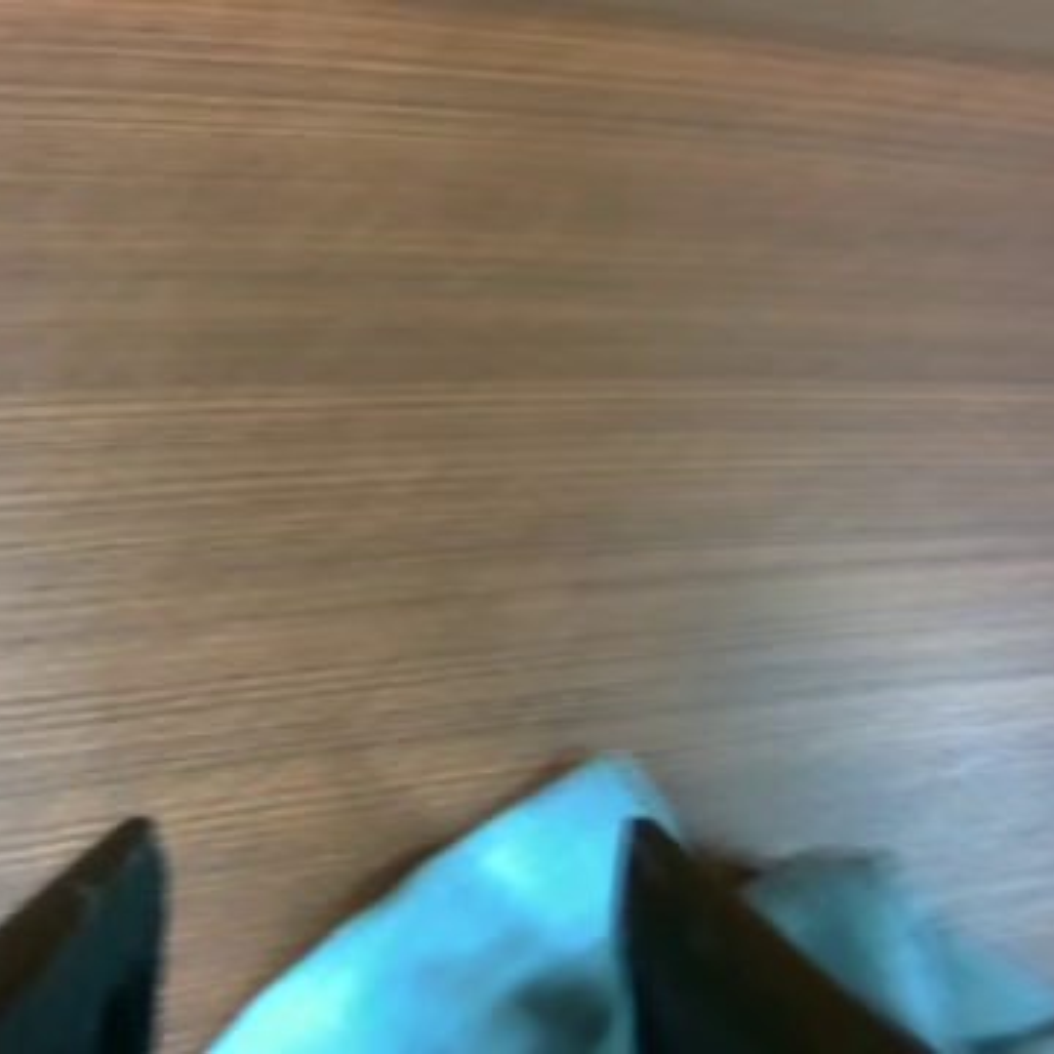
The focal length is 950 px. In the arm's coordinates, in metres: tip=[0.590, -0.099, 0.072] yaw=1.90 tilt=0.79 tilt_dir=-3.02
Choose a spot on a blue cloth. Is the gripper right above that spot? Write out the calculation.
Blue cloth: pixel (466, 967)
Going straight down, the gripper lands at: (301, 853)
Gap right in the image ≈ 0.030 m
Gap up in the image ≈ -0.019 m
Image right, in the arm's axes = (cos(yaw), sin(yaw)) = (cos(1.90), sin(1.90)) = (-0.323, 0.946)
Image up, in the arm's axes = (-sin(yaw), cos(yaw)) = (-0.946, -0.323)
Move = gap right × image right + gap up × image up = 0.030 × (-0.323, 0.946) + (-0.019) × (-0.946, -0.323) = (0.008, 0.035) m
New position = tip + move = (0.590, -0.099) + (0.008, 0.035) = (0.598, -0.064) m
Length of the move = √(0.008² + 0.035²) = 0.036 m
Lined up (within 0.02 m)? 0.036 ≥ 0.02, so no
